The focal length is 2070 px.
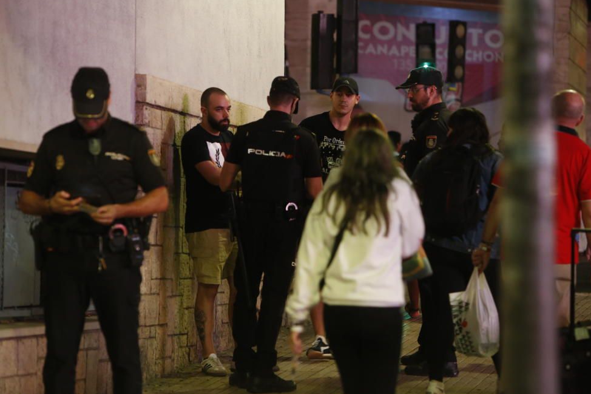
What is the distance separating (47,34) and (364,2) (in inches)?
1371

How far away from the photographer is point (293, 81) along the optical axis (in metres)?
14.7

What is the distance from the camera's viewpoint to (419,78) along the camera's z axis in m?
16.1

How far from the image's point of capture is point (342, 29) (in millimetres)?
30672

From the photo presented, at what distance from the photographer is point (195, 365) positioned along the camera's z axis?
16.3 m

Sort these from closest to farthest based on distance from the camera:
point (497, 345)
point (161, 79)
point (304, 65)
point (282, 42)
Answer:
point (497, 345), point (161, 79), point (282, 42), point (304, 65)

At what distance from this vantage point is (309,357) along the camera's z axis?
1673cm

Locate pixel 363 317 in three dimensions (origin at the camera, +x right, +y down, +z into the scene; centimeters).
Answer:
(30, 53, 902)

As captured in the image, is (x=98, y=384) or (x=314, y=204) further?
(x=98, y=384)

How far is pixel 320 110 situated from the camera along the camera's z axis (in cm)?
4003

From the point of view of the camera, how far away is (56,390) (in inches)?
412

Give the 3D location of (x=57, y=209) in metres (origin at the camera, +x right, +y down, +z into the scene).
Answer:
(-1.20, 0.06, 10.48)

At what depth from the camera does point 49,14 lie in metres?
13.3

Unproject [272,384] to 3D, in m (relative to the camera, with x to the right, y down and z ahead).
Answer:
(-0.16, 1.29, 14.20)

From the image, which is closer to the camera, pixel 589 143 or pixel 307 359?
pixel 307 359

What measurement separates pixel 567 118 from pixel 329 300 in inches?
157

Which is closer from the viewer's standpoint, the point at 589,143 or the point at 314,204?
the point at 314,204

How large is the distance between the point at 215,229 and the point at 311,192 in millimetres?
1226

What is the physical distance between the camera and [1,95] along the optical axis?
1262 cm

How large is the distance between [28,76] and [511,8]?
7.38 meters

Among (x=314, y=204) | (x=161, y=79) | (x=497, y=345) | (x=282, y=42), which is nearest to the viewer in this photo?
(x=314, y=204)

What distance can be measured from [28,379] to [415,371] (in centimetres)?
381

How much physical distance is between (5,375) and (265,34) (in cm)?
779
